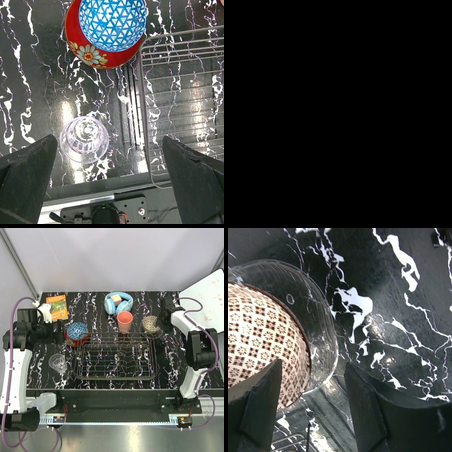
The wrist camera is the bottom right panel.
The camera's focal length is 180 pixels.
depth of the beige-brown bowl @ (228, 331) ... 6.8 in
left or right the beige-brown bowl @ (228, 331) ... Left
